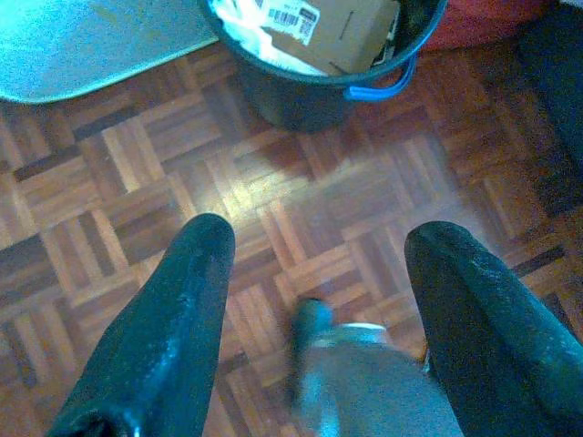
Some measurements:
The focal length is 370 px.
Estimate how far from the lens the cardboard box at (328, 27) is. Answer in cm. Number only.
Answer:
51.5
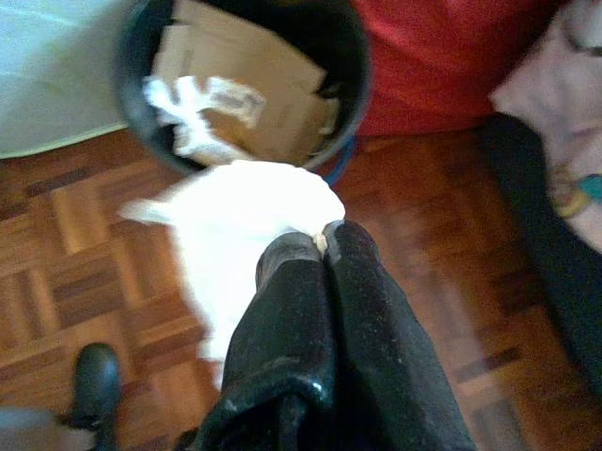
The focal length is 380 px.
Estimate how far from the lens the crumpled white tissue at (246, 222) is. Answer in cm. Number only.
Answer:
10.9
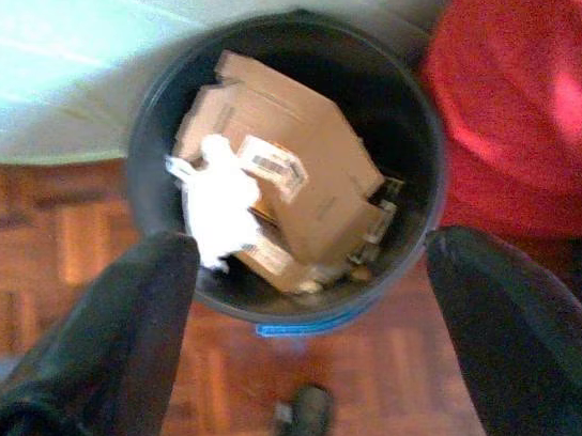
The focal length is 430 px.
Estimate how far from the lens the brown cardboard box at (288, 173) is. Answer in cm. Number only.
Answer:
49.5
